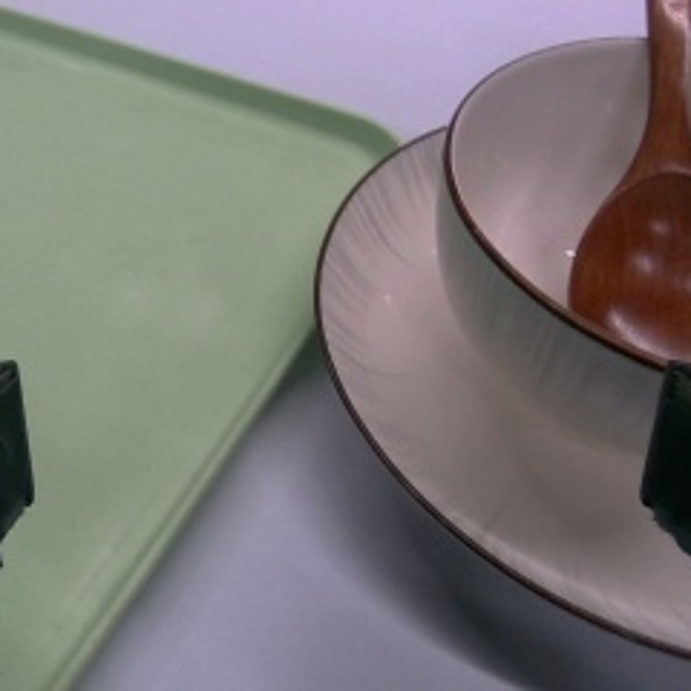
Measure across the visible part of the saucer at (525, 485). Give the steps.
Physical size ~ 13.5 cm
Edges: (347, 199), (640, 640)
Size in the image = sqrt((640 - 347)**2 + (640 - 199)**2) = 529 px
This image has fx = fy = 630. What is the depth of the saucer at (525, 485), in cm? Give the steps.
Depth = focal length * physical size / size in the image = 630 * 13.5 / 529 = 16.1 cm
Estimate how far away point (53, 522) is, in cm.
16.3
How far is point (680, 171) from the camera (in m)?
0.156
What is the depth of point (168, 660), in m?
0.145
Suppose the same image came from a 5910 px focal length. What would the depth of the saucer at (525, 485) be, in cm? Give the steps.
Depth = focal length * physical size / size in the image = 5910 * 13.5 / 529 = 150.8 cm
